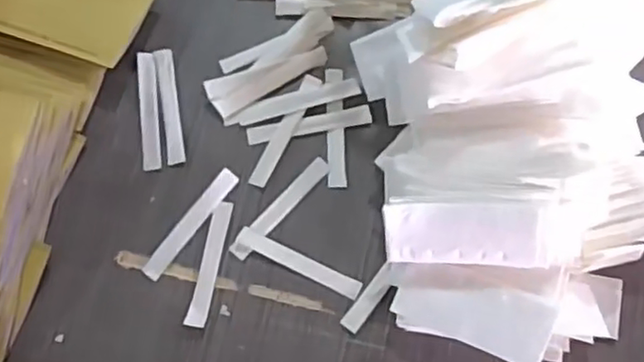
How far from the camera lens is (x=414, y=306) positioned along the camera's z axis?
0.412m

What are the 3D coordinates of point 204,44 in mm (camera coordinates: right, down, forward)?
(-90, -104, 495)

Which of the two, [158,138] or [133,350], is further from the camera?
[158,138]

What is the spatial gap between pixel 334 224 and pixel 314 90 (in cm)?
10.1

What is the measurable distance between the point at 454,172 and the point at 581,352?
0.528ft

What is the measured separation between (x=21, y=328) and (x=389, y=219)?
26.0 cm

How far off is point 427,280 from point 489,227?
0.183ft

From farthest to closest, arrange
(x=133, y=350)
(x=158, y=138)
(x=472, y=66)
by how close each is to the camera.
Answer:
(x=158, y=138)
(x=133, y=350)
(x=472, y=66)

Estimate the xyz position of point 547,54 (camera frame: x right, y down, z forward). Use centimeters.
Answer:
(12.9, -7.2, 36.7)

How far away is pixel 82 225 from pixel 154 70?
0.126 m

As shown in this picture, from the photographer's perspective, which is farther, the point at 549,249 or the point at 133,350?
the point at 133,350

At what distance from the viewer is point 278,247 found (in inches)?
17.87

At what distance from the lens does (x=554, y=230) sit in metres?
0.380

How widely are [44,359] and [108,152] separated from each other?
5.89 inches

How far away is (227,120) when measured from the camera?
0.476 meters

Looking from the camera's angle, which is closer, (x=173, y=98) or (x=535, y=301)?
(x=535, y=301)

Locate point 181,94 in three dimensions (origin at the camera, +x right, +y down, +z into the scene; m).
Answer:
(-0.105, -0.065, 0.483)

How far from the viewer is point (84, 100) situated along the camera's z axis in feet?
1.547

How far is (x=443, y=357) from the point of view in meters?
0.433

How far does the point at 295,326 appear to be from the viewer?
437 millimetres

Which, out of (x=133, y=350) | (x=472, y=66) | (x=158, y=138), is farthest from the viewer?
(x=158, y=138)

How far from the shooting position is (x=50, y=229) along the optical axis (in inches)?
17.96

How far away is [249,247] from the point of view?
453 millimetres
